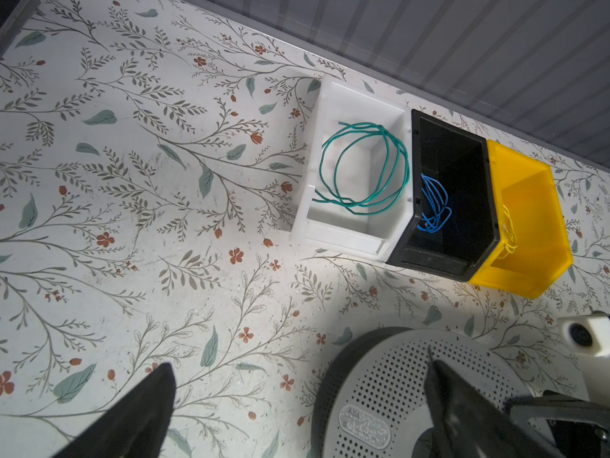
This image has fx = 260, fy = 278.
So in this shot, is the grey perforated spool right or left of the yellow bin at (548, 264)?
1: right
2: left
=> 2
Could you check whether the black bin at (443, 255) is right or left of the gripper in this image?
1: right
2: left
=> 1
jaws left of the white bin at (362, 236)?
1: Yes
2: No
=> 1
